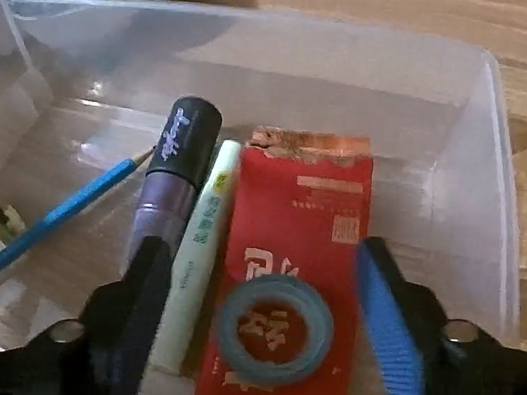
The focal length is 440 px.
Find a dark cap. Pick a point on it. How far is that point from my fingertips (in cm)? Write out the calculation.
Where the fingertips would meet: at (262, 261), depth ≈ 12.9 cm
Dark cap: at (187, 142), depth ≈ 19.1 cm
Forward = object depth - fingertip depth = 19.1 - 12.9 = 6.2 cm
Right of the fingertips ≈ -3.3 cm
Down from the fingertips ≈ -3.6 cm
Straight-line distance = sqrt(forward^2 + right^2 + down^2) = sqrt(6.2^2 + (-3.3)^2 + (-3.6)^2) = 7.9 cm
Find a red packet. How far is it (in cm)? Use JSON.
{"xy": [300, 212], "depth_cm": 16.8}
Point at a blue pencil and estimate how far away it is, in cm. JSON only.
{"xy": [120, 171], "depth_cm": 20.5}
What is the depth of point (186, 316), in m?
0.15
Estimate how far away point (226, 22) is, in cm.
18.0
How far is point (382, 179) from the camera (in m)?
0.21
